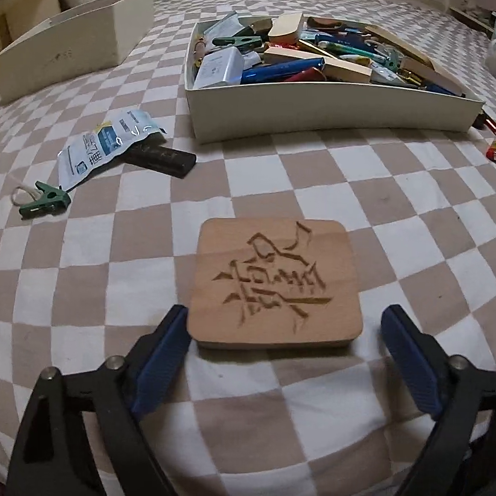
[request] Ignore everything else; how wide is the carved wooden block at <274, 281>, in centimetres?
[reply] About 7.2 centimetres across.
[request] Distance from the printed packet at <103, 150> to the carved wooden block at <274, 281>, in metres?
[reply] 0.173 metres or so.
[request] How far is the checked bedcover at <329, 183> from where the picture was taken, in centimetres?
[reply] Somewhere near 17.2 centimetres.
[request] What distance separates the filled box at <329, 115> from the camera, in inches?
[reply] 7.7 inches or so.
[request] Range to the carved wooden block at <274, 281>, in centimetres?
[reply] 10.9 centimetres.
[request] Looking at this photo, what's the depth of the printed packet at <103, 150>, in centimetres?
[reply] About 16.3 centimetres.
